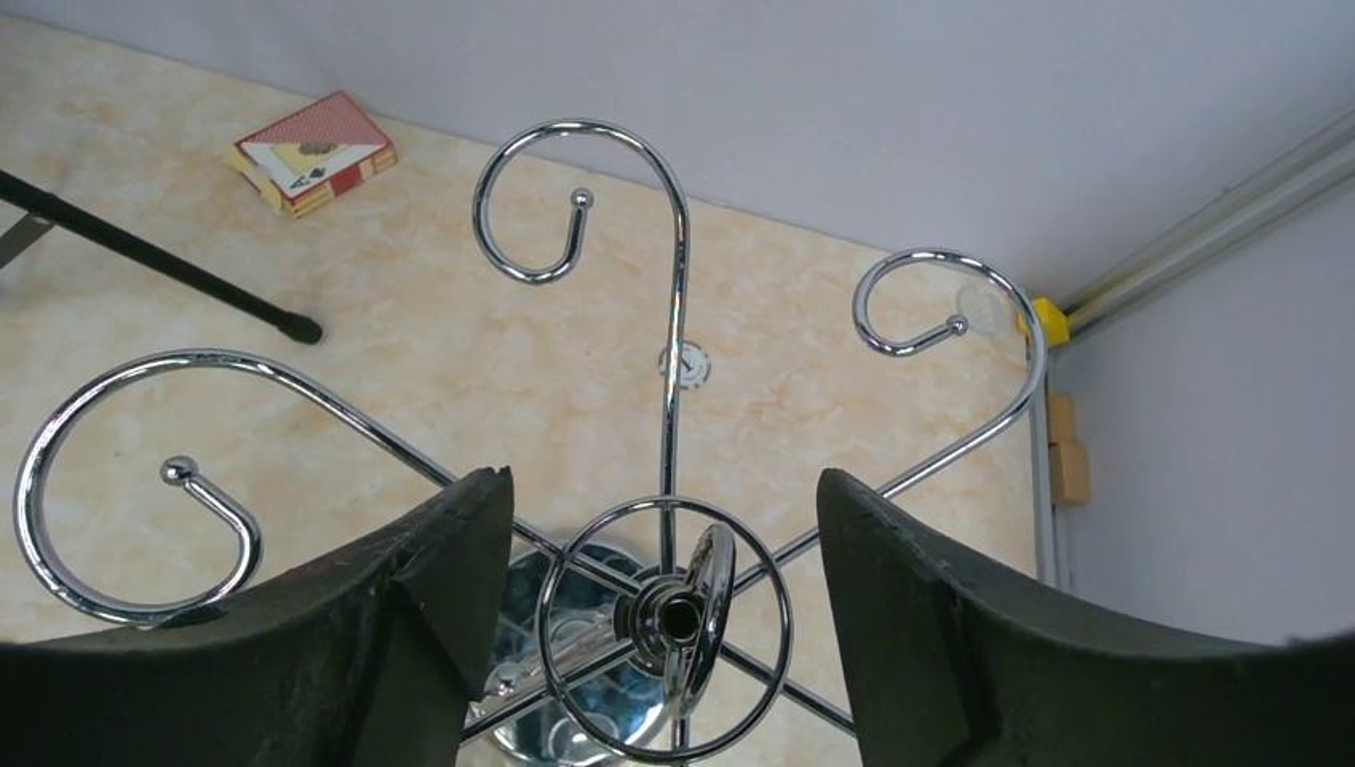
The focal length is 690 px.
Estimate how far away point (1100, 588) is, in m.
0.559
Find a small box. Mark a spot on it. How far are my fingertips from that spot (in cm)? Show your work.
Where the fingertips would meet: at (659, 484), depth ≈ 14.9 cm
Small box: at (321, 151), depth ≈ 51.1 cm
Forward = object depth - fingertip depth = 51.1 - 14.9 = 36.2 cm
Right of the fingertips ≈ -26.1 cm
Down from the fingertips ≈ -19.7 cm
Total distance = √(forward² + right² + down²) = √(36.2² + (-26.1)² + (-19.7)²) = 48.8 cm
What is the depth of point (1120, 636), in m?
0.063
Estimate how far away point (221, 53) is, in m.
0.523
